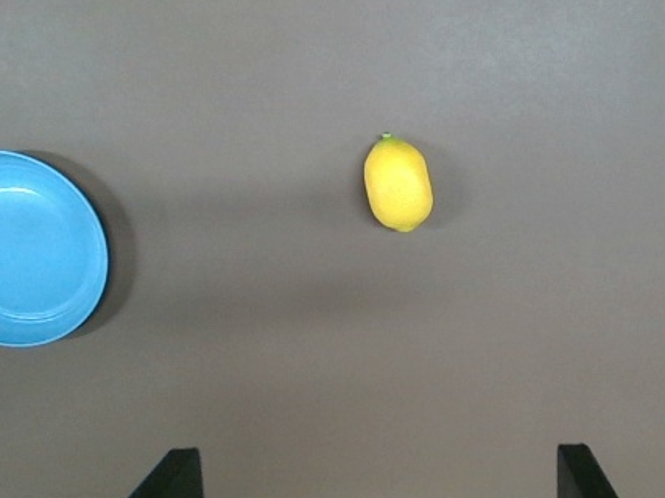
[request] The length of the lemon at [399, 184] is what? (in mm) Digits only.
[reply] 95
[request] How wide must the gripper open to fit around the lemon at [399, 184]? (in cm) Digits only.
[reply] 6.0
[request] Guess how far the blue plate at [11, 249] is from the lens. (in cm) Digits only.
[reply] 60.1
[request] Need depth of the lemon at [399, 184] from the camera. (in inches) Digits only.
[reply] 21.4
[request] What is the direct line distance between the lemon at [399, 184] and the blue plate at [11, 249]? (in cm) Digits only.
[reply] 40.1
